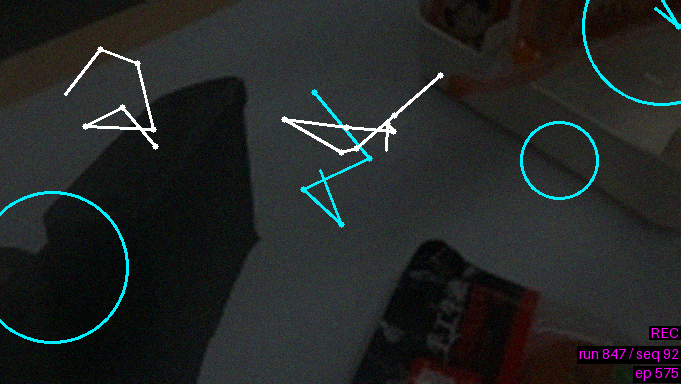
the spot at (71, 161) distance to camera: 43 cm
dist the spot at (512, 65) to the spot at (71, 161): 27 cm
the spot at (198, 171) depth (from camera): 9 cm
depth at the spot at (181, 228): 8 cm
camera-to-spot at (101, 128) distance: 45 cm
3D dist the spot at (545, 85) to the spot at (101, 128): 28 cm
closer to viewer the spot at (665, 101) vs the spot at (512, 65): the spot at (512, 65)
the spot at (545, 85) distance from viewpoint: 48 cm
